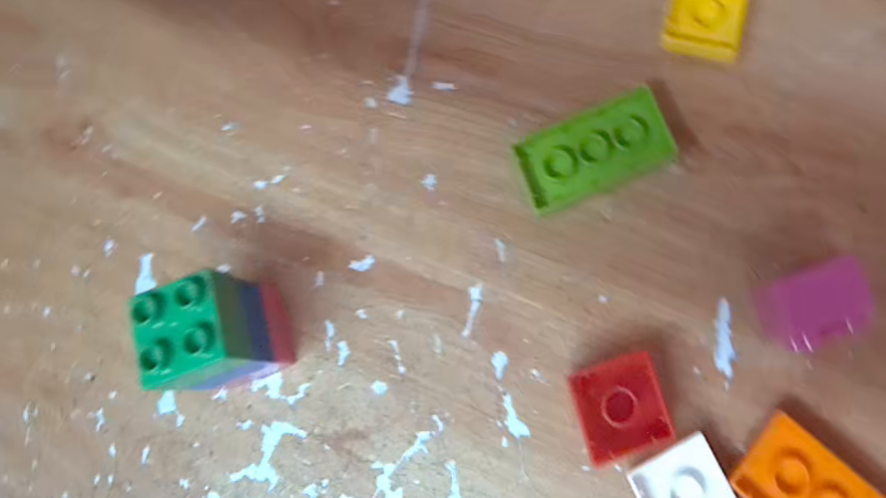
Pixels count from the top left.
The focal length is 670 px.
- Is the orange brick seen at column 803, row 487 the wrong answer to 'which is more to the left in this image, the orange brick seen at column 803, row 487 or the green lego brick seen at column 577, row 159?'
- Yes
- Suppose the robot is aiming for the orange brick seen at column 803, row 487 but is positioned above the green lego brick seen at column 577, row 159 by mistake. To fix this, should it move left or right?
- Right
